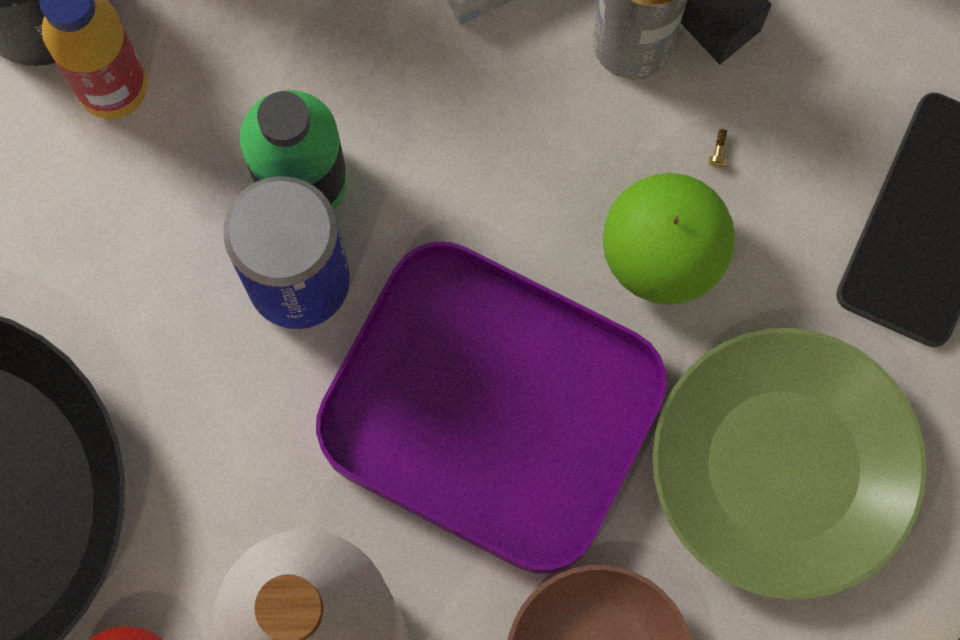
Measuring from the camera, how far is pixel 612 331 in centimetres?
117.5

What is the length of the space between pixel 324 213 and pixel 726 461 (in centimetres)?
30.0

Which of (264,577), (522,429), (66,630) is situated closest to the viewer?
(264,577)

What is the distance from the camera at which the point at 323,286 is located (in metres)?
1.107

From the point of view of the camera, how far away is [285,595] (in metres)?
0.839

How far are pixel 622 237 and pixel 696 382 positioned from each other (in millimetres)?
104

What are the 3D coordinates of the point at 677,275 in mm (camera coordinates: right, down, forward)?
(120, -27, 1128)

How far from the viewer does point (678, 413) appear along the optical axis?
115.5 cm

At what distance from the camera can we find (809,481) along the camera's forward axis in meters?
1.161

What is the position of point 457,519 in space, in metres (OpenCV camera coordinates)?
(-0.014, 0.124, 1.156)

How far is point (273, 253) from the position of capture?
42.12 inches

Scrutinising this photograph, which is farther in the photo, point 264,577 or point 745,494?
point 745,494

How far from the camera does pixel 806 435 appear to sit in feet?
3.830

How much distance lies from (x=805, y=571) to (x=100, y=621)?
1.421 ft

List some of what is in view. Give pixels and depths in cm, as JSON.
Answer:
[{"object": "bottle", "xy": [295, 142], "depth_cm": 109.1}, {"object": "plate", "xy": [789, 463], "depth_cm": 116.3}]

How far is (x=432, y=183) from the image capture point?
3.960 feet

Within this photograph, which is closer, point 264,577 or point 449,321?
point 264,577

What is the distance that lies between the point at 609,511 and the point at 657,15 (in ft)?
1.004
